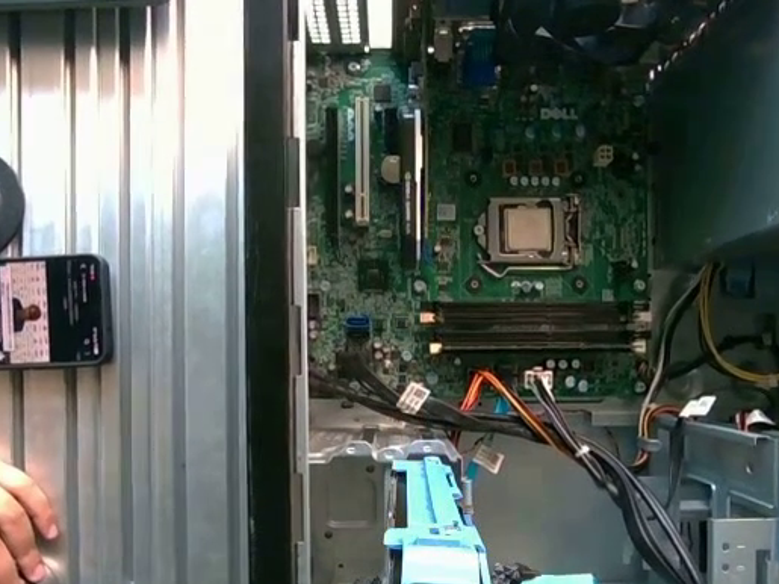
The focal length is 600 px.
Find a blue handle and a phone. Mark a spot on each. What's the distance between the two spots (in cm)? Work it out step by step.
Blue handle: pixel (434, 581), depth ≈ 12.4 cm
Phone: pixel (11, 310), depth ≈ 42.2 cm
Gap in the image plane ≈ 29.5 cm
Depth gap = 42.2 - 12.4 = 29.8 cm
Total distance = √(gap in the image plane² + depth gap²) = √(29.5² + 29.8²) = 41.9 cm
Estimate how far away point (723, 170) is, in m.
0.341
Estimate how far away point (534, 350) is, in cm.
41.2
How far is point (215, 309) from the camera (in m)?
0.434
